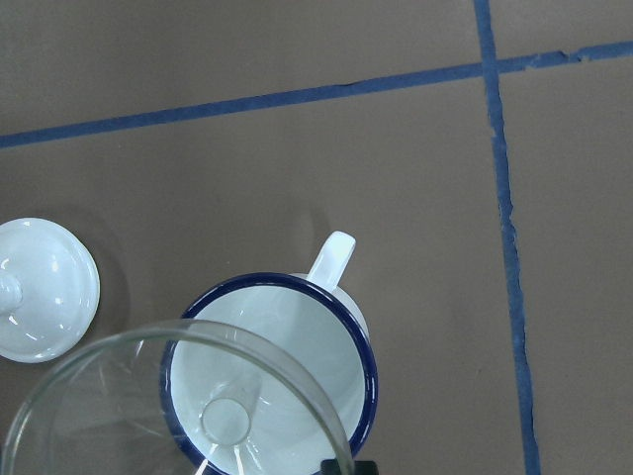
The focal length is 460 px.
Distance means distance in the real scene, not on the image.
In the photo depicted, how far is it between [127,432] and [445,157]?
0.819ft

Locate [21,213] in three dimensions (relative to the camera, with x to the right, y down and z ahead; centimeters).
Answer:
(-23.1, -2.1, 35.8)

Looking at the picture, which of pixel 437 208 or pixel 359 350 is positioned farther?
pixel 437 208

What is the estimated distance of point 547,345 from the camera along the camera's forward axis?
304 millimetres

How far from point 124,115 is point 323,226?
0.17 meters

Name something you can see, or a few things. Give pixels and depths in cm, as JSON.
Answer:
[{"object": "funnel", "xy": [120, 397], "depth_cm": 21.7}]

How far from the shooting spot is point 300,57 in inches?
12.88

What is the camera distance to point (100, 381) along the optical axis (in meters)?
0.22

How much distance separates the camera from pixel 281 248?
0.33 meters

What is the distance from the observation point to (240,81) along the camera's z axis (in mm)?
333

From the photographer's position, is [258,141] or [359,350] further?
[258,141]

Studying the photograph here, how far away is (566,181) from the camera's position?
0.30 m

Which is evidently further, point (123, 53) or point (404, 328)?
point (123, 53)

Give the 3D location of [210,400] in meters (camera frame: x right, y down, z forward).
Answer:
(-0.052, 0.078, 0.224)

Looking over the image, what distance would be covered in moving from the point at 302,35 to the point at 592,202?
22.8 cm

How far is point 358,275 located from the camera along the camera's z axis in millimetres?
321

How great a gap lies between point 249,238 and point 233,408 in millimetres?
139

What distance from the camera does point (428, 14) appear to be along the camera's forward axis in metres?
0.32
